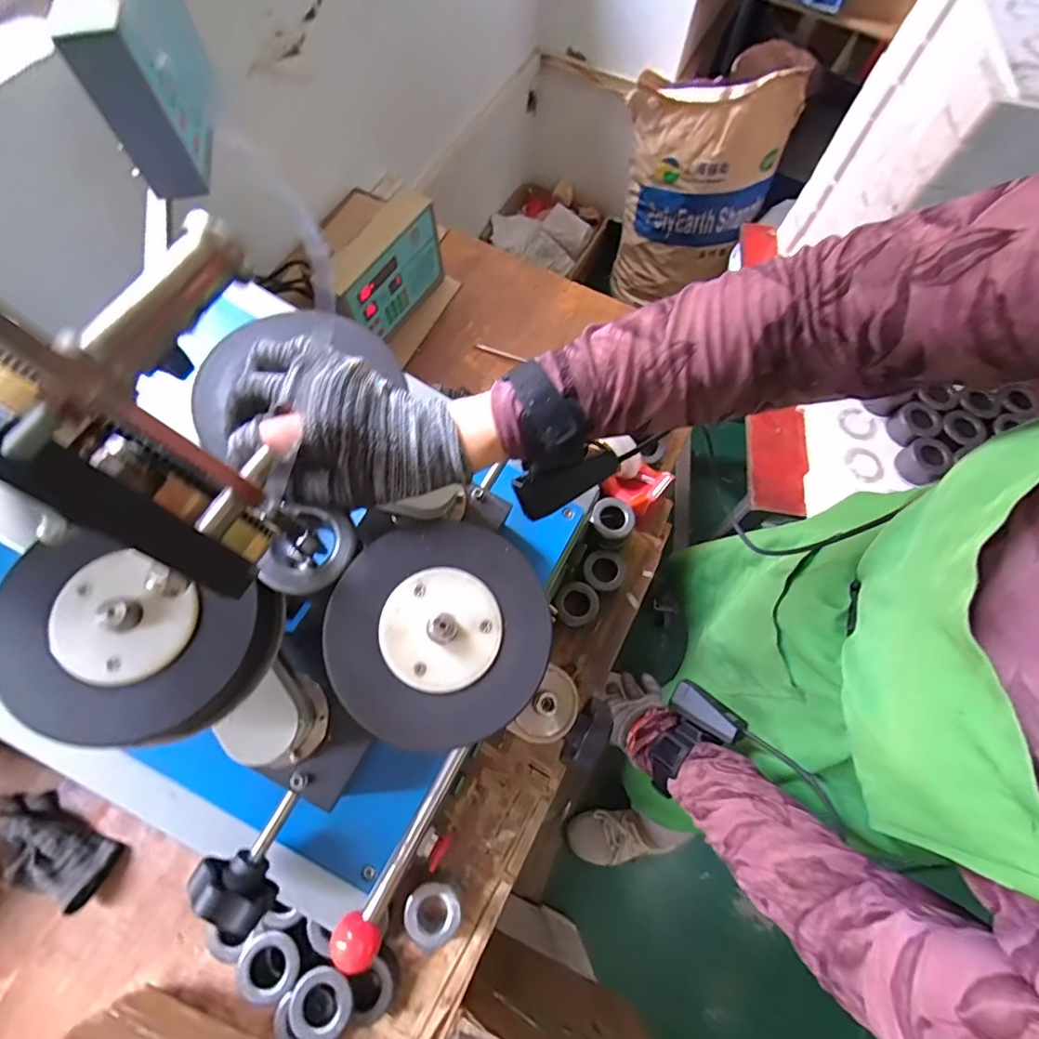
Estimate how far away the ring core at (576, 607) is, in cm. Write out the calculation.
Edge pixels: (577, 580), (577, 628)
Real size ≈ 6.6 cm
Size in pixels = 628 - 580 = 48 px
Focal length ≈ 520 px
Depth = focal length · real size / size in pixels = 520 · 6.6 / 48 = 71.5 cm
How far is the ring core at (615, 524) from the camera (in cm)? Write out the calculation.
Edge pixels: (594, 503), (628, 537)
Real size ≈ 6.7 cm
Size in pixels = √((628 - 594)² + (537 - 503)²) = 48 px
Depth = focal length · real size / size in pixels = 520 · 6.7 / 48 = 72.6 cm
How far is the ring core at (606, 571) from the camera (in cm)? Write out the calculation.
Edge pixels: (582, 571), (626, 571)
Real size ≈ 6.2 cm
Size in pixels = 626 - 582 = 44 px
Depth = focal length · real size / size in pixels = 520 · 6.2 / 44 = 73.3 cm
